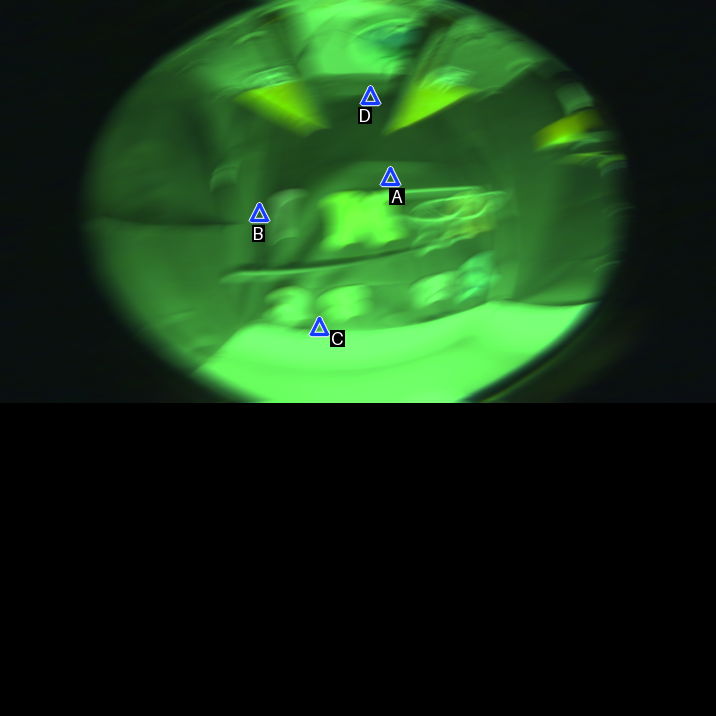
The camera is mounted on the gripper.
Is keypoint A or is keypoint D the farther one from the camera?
keypoint D
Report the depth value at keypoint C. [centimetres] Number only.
82.1
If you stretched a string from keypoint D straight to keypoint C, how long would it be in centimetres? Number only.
190.3
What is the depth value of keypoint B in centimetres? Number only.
90.0
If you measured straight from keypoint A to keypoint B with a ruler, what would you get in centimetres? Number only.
77.3
